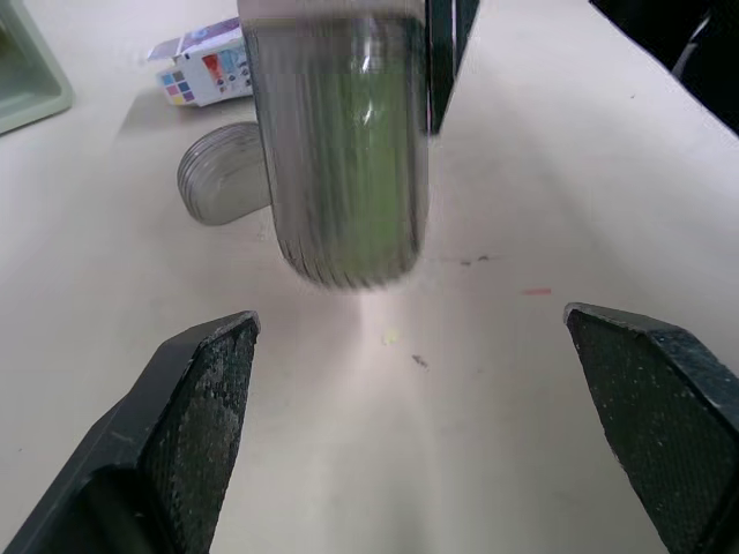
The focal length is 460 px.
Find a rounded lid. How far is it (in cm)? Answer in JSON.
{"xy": [221, 173], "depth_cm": 23.0}
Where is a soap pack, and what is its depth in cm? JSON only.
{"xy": [209, 64], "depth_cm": 29.0}
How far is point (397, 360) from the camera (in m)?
0.169
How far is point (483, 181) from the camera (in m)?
0.230
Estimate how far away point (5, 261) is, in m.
0.243
